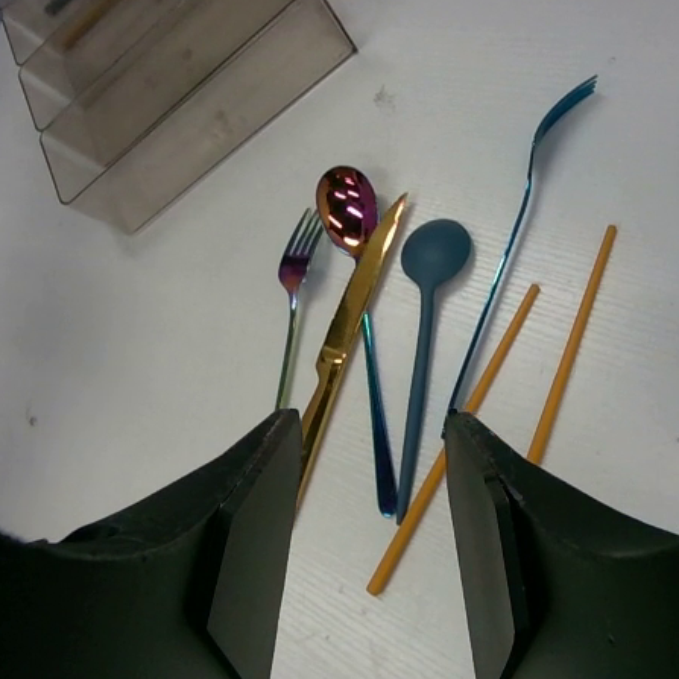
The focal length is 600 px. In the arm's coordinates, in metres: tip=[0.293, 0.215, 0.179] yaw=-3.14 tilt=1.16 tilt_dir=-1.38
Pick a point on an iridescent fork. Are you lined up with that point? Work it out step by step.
Iridescent fork: at (296, 243)
Spot straight below the gripper: (512, 463)
Gap right in the image ≈ -0.125 m
Gap up in the image ≈ 0.139 m
Image right, in the arm's axes = (cos(yaw), sin(yaw)) = (cos(-3.14), sin(-3.14)) = (-1.000, -0.002)
Image up, in the arm's axes = (-sin(yaw), cos(yaw)) = (0.002, -1.000)
Move = gap right × image right + gap up × image up = -0.125 × (-1.000, -0.002) + 0.139 × (0.002, -1.000) = (0.125, -0.139) m
Target = tip + move = (0.293, 0.215) + (0.125, -0.139) = (0.418, 0.076) m
Length of the move = √(0.125² + (-0.139)²) = 0.187 m
Lined up (within 0.02 m)? 0.187 ≥ 0.02, so no
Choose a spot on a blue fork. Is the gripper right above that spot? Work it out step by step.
Blue fork: at (549, 126)
Spot straight below the gripper: (512, 463)
Gap right in the image ≈ 0.033 m
Gap up in the image ≈ 0.184 m
Image right, in the arm's axes = (cos(yaw), sin(yaw)) = (cos(-3.14), sin(-3.14)) = (-1.000, -0.002)
Image up, in the arm's axes = (-sin(yaw), cos(yaw)) = (0.002, -1.000)
Move = gap right × image right + gap up × image up = 0.033 × (-1.000, -0.002) + 0.184 × (0.002, -1.000) = (-0.033, -0.184) m
Target = tip + move = (0.293, 0.215) + (-0.033, -0.184) = (0.260, 0.031) m
Length of the move = √((-0.033)² + (-0.184)²) = 0.187 m
Lined up (within 0.02 m)? 0.187 ≥ 0.02, so no
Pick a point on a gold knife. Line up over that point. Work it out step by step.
Gold knife: at (353, 319)
Spot straight below the gripper: (512, 463)
Gap right in the image ≈ -0.088 m
Gap up in the image ≈ 0.086 m
Image right, in the arm's axes = (cos(yaw), sin(yaw)) = (cos(-3.14), sin(-3.14)) = (-1.000, -0.002)
Image up, in the arm's axes = (-sin(yaw), cos(yaw)) = (0.002, -1.000)
Move = gap right × image right + gap up × image up = -0.088 × (-1.000, -0.002) + 0.086 × (0.002, -1.000) = (0.088, -0.086) m
Target = tip + move = (0.293, 0.215) + (0.088, -0.086) = (0.381, 0.129) m
Length of the move = √(0.088² + (-0.086)²) = 0.123 m
Lined up already (within 0.02 m)? 0.123 ≥ 0.02, so no
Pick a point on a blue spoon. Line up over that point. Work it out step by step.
Blue spoon: at (433, 254)
Spot straight below the gripper: (512, 463)
Gap right in the image ≈ -0.035 m
Gap up in the image ≈ 0.117 m
Image right, in the arm's axes = (cos(yaw), sin(yaw)) = (cos(-3.14), sin(-3.14)) = (-1.000, -0.002)
Image up, in the arm's axes = (-sin(yaw), cos(yaw)) = (0.002, -1.000)
Move = gap right × image right + gap up × image up = -0.035 × (-1.000, -0.002) + 0.117 × (0.002, -1.000) = (0.035, -0.117) m
Target = tip + move = (0.293, 0.215) + (0.035, -0.117) = (0.328, 0.098) m
Length of the move = √(0.035² + (-0.117)²) = 0.122 m
Lined up already (within 0.02 m)? 0.122 ≥ 0.02, so no
